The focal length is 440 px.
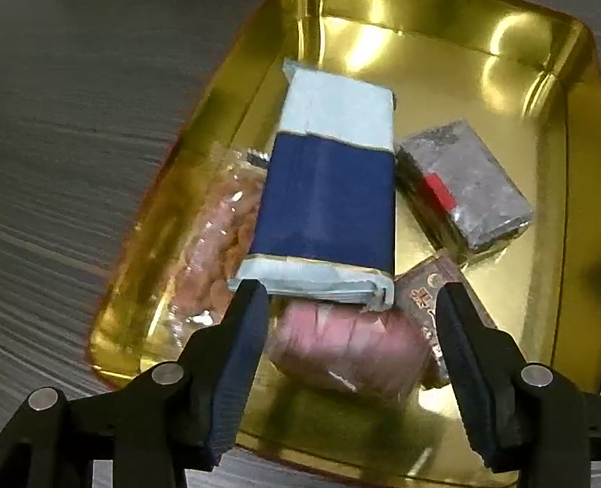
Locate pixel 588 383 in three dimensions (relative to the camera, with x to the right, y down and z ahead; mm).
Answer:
(105, 57, 132)

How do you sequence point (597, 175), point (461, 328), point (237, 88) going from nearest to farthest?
point (461, 328)
point (597, 175)
point (237, 88)

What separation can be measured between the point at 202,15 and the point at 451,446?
0.301 meters

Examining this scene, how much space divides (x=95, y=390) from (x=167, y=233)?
8.7cm

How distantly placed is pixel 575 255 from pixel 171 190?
0.184 m

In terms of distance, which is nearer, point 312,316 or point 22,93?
point 312,316

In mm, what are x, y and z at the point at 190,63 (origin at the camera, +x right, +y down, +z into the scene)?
(-72, -112, 255)

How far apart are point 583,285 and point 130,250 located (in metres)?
0.187

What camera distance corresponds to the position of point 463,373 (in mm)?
91

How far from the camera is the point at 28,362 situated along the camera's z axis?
19.2 centimetres

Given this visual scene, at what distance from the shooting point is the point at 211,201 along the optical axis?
19.7 centimetres

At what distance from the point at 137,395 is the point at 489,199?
0.509 ft

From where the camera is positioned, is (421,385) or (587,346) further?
(421,385)

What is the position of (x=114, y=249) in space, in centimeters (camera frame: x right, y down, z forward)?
(-9.6, 0.5, 21.2)

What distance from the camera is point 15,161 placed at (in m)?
0.239

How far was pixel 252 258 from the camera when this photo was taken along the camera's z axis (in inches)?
6.17

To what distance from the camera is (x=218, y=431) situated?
8.0 cm

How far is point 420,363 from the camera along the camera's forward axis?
0.488 ft

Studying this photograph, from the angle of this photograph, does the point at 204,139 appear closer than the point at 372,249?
No

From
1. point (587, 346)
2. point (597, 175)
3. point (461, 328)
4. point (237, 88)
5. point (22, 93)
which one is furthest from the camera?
point (22, 93)

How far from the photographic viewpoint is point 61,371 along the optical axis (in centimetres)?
19.0

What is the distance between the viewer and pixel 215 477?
0.169 metres

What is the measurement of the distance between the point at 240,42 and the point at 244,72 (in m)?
0.018
